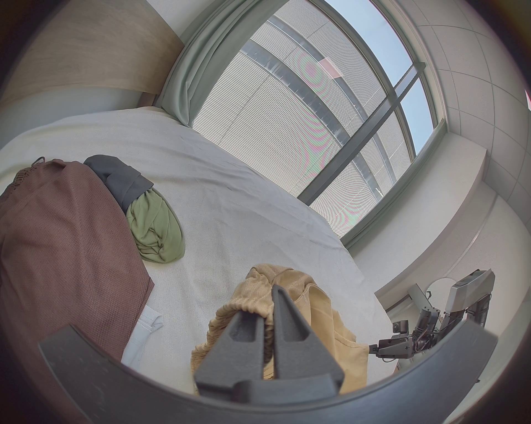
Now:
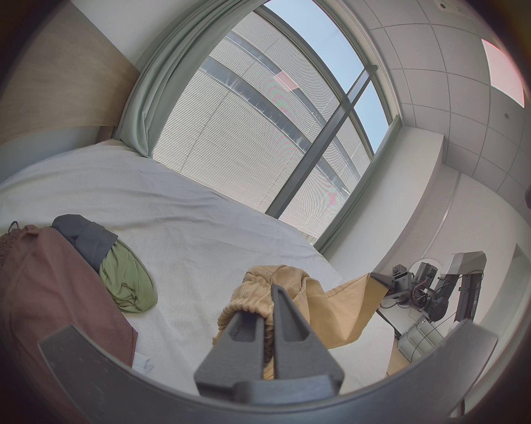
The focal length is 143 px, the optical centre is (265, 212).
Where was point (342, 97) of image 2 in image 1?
[389, 90]
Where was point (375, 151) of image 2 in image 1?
[417, 153]
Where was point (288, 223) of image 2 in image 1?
[318, 212]
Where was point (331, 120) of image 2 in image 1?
[374, 114]
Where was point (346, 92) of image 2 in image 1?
[393, 85]
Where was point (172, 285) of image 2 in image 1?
[202, 242]
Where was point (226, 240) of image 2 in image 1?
[259, 212]
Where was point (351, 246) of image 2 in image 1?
[377, 249]
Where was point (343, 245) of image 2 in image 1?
[369, 246]
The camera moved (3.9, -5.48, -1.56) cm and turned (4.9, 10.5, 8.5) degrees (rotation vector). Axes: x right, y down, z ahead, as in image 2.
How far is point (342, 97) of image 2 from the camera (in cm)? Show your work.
Same point in image 1: (389, 90)
Lens distortion: too large to triangulate
Depth ≈ 126.5 cm
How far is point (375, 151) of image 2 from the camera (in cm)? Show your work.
Same point in image 1: (417, 153)
Lens distortion: too large to triangulate
Depth ≈ 179.3 cm
